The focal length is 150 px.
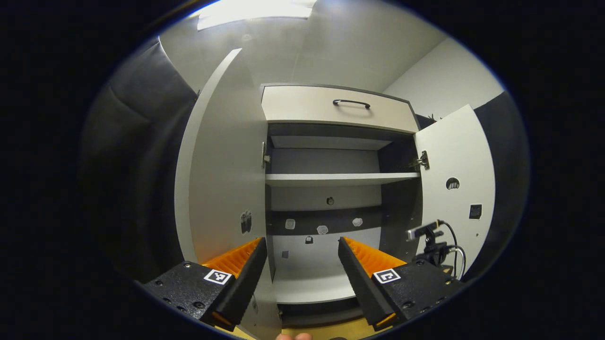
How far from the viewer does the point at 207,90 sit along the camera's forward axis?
10.1 centimetres

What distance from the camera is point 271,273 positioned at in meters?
0.436

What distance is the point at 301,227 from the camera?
591 millimetres

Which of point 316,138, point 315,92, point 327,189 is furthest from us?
point 327,189

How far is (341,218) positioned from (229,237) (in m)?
0.556

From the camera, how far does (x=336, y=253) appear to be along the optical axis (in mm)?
574

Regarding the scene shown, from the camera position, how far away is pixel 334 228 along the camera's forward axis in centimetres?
59.7

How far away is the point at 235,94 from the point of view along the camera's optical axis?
0.149 m

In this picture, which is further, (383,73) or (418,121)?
(383,73)

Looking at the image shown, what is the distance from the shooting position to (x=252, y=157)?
9.50 inches

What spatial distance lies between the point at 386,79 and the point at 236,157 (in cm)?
206.4

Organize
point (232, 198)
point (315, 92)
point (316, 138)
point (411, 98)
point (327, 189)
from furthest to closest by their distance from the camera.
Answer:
1. point (411, 98)
2. point (327, 189)
3. point (316, 138)
4. point (315, 92)
5. point (232, 198)

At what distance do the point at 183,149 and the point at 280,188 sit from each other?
1.757ft

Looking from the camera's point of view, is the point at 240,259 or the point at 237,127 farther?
the point at 237,127

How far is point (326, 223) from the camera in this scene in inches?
23.64

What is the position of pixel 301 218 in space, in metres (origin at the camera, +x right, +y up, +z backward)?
(-0.005, -0.218, -0.598)

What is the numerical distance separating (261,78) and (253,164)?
1845 millimetres

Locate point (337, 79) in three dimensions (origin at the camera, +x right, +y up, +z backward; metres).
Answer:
(0.431, 1.301, -1.487)

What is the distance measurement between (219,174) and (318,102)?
35.6 centimetres

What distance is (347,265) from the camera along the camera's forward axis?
4.08 inches

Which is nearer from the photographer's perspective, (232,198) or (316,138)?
(232,198)

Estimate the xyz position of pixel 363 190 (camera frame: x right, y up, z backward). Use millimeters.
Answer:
(269, -88, -629)

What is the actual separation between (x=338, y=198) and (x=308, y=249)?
28.7 cm
